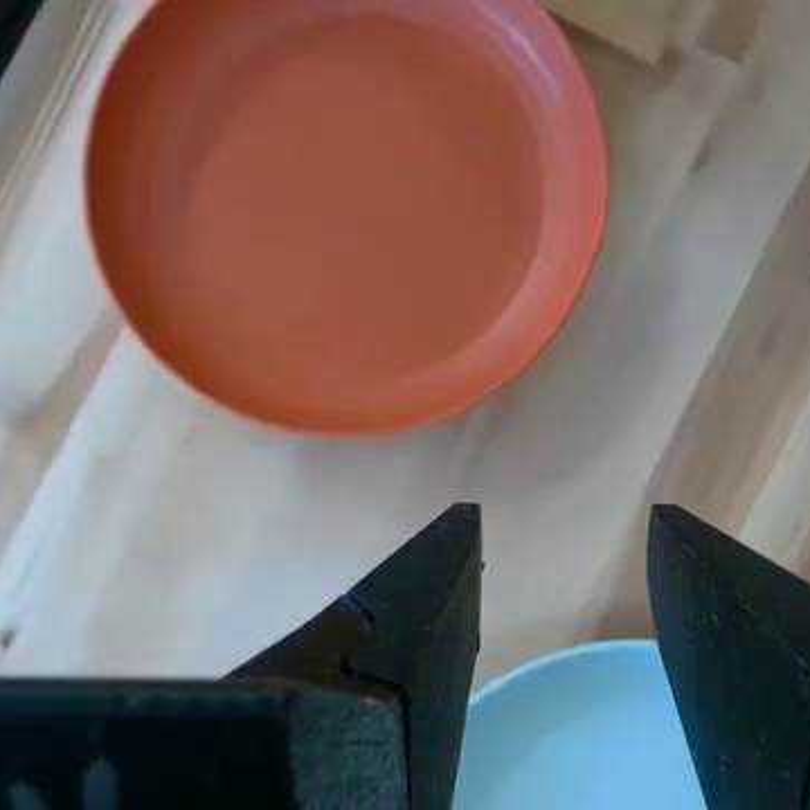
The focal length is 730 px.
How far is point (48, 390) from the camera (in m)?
0.30
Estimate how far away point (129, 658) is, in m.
0.30
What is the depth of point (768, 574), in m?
0.08
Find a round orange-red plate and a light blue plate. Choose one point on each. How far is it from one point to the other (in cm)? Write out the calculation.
Round orange-red plate: at (349, 160), depth: about 29.8 cm
Light blue plate: at (574, 743), depth: about 29.7 cm
Offset in the image plane: about 25.6 cm
Depth offset = 29.8 - 29.7 = 0.1 cm
Distance = sqrt(offset in the image plane^2 + depth offset^2) = sqrt(25.6^2 + 0.1^2) = 25.6 cm
